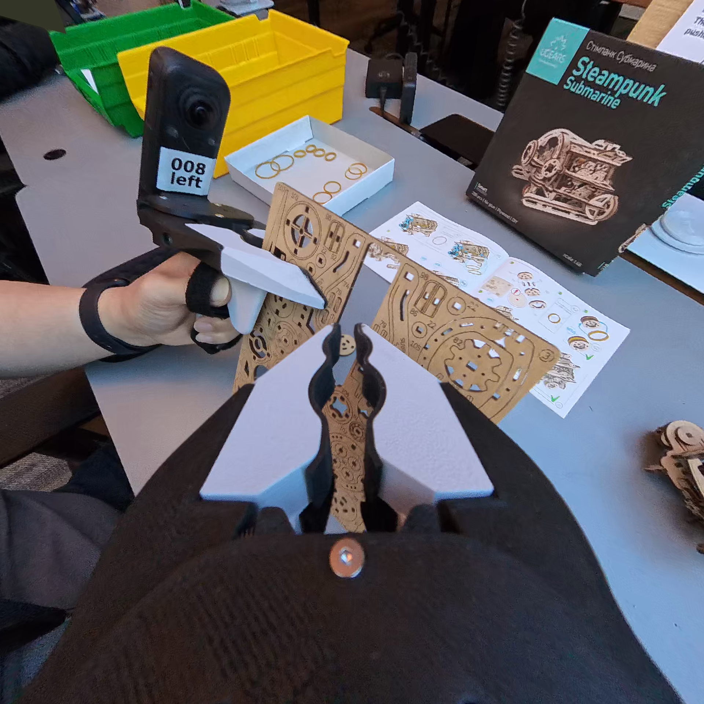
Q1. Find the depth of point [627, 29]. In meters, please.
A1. approximately 2.324 m

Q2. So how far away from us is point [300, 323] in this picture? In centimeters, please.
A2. approximately 18.1 cm

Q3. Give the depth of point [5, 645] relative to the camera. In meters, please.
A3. approximately 0.184 m

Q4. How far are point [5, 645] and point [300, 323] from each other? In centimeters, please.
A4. approximately 27.2 cm

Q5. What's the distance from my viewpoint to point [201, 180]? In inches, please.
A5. approximately 9.0 in

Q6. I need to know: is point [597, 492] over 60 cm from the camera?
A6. no

